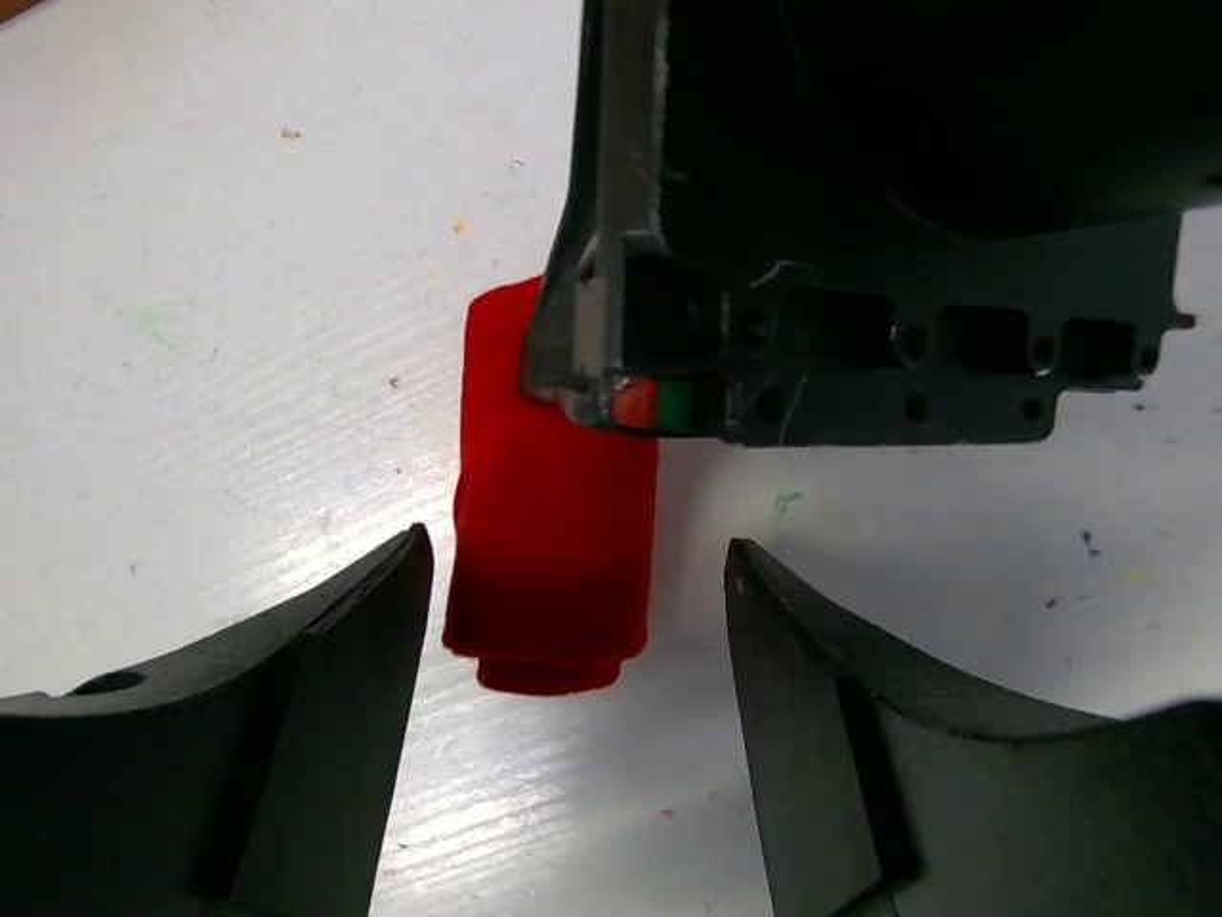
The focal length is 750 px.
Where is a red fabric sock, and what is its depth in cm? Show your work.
Location: (554, 501)
Edges: (458, 481), (654, 495)
Span in pixels = √((654 - 458)² + (495 - 481)²) = 196 px
Physical span ≈ 3.9 cm
Depth = focal length · physical span / span in pixels = 750 · 3.9 / 196 = 14.9 cm
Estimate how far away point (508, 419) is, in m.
0.149
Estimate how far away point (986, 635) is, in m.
0.171
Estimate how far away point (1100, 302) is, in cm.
8.6
